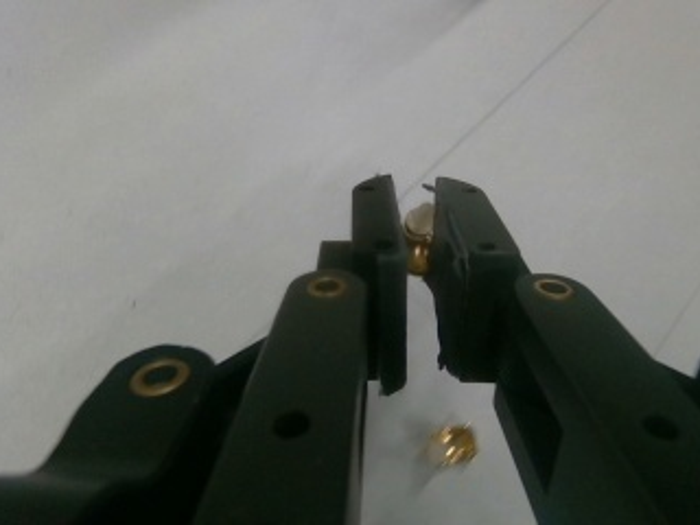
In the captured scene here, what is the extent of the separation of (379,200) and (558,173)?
87 millimetres

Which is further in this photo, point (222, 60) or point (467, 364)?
point (222, 60)

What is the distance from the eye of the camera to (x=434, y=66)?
0.556ft

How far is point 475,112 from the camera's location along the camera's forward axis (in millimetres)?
165

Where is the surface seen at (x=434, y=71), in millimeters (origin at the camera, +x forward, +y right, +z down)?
(169, 30, -69)

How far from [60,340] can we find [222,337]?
0.137ft

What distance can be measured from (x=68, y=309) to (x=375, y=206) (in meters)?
0.090

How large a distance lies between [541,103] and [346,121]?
72mm

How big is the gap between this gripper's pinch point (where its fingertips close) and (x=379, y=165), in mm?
55

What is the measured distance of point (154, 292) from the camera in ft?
0.448

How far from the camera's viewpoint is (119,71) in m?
0.157

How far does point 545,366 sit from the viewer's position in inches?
2.61

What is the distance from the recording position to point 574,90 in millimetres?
172

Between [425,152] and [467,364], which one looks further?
[425,152]

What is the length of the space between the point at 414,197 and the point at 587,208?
60mm

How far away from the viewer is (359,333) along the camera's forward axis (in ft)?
0.229

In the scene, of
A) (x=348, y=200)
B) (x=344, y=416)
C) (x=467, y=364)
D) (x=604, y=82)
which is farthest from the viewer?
(x=604, y=82)

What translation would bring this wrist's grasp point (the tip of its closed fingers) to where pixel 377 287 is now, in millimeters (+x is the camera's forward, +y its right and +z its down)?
(-21, -7, 9)

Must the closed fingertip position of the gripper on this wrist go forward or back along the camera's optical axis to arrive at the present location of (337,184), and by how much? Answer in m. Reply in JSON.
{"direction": "forward", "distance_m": 0.045}

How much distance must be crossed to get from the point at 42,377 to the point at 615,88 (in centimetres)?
21.0

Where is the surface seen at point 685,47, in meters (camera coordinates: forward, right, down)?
(0.184, 0.137, -0.088)

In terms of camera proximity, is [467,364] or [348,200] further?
[348,200]

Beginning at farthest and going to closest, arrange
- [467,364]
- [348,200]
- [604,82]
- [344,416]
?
[604,82], [348,200], [467,364], [344,416]

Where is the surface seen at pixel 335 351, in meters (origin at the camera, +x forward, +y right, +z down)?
(0.067, -0.002, 0.012)

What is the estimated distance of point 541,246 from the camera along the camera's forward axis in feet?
0.496

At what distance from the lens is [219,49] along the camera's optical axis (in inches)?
6.42

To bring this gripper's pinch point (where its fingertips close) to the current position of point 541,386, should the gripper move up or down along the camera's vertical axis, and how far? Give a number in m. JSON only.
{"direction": "down", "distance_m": 0.023}
